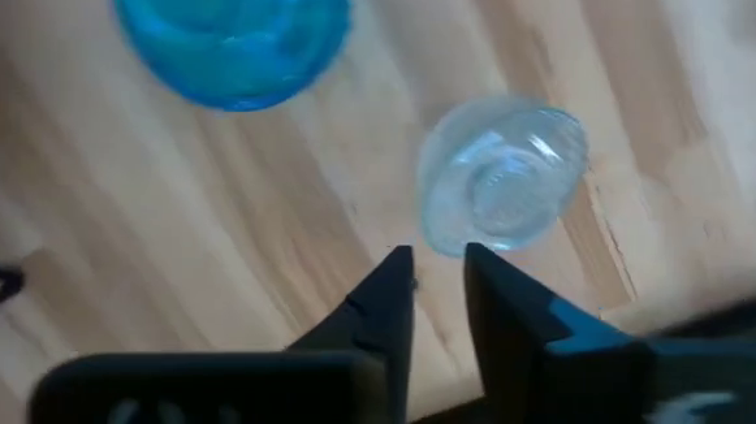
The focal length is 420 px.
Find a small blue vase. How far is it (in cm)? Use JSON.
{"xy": [236, 20], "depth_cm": 11.4}
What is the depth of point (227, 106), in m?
0.133
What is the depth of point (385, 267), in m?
0.087
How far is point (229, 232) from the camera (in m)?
0.233
